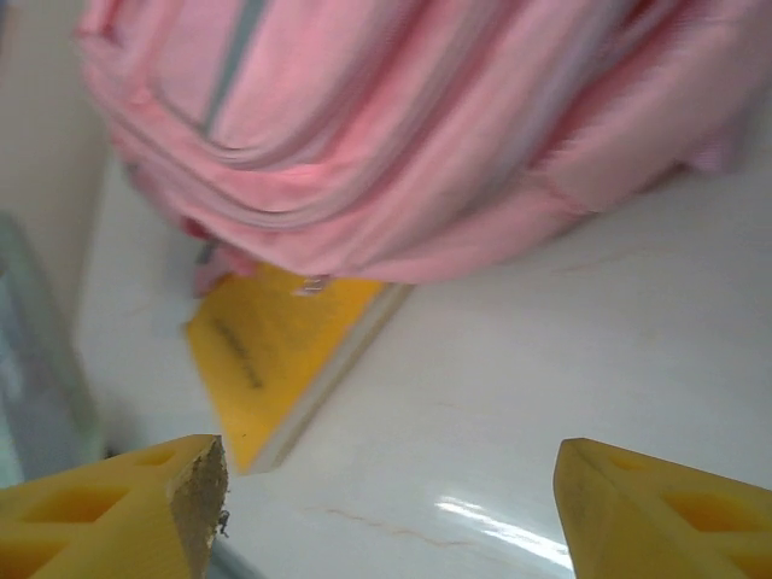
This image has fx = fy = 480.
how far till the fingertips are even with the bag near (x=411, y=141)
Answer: 11 centimeters
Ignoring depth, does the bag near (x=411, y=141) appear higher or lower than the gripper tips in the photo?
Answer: higher
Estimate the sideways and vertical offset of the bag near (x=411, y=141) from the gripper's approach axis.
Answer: right 1 centimeter, up 4 centimeters
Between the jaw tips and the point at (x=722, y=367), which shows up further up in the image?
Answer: the point at (x=722, y=367)
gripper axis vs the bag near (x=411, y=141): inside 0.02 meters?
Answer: no
